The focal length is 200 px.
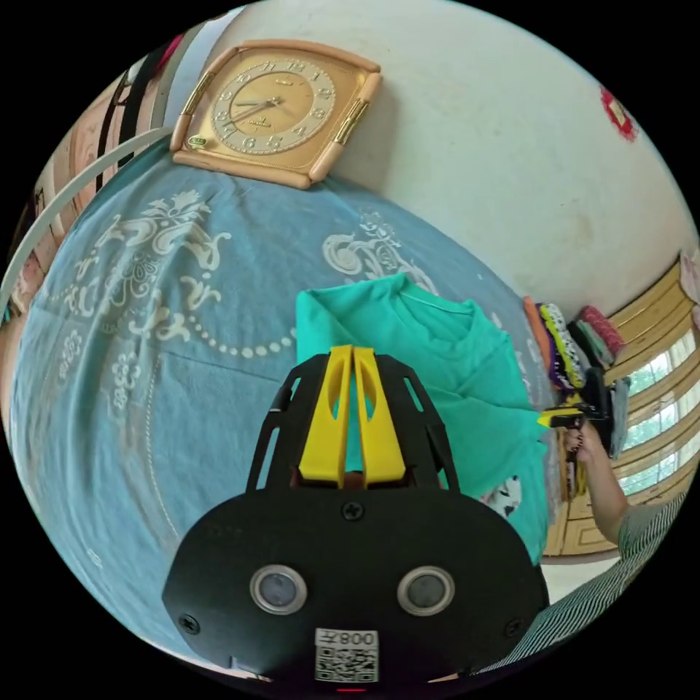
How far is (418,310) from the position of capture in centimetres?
48.3

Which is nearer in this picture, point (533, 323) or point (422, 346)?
point (422, 346)

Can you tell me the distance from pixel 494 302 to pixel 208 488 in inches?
43.65

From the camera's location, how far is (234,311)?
0.290 metres

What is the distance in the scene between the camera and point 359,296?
0.396m

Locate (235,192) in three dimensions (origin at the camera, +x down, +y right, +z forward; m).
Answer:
(-0.425, -0.306, 0.375)

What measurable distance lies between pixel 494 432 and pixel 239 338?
56.4 centimetres

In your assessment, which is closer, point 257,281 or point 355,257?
point 257,281

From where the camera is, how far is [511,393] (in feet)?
1.833

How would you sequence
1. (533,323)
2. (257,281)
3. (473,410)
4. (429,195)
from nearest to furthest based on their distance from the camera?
(257,281) < (473,410) < (429,195) < (533,323)

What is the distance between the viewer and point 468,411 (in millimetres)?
395

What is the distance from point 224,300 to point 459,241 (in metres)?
1.096

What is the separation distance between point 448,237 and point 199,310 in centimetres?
104.2

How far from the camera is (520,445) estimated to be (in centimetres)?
44.0

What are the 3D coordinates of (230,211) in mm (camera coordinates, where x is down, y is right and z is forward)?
(-333, -281, 350)

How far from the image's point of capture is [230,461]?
0.702 ft

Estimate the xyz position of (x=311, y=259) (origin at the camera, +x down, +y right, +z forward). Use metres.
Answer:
(-0.206, -0.088, 0.402)

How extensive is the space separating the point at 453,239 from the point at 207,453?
120.8 centimetres

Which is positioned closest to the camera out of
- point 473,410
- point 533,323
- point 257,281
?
point 257,281

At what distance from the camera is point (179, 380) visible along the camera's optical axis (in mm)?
218

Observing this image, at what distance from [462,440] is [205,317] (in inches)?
20.06

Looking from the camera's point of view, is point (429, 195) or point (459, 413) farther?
point (429, 195)

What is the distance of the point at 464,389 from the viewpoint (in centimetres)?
45.0
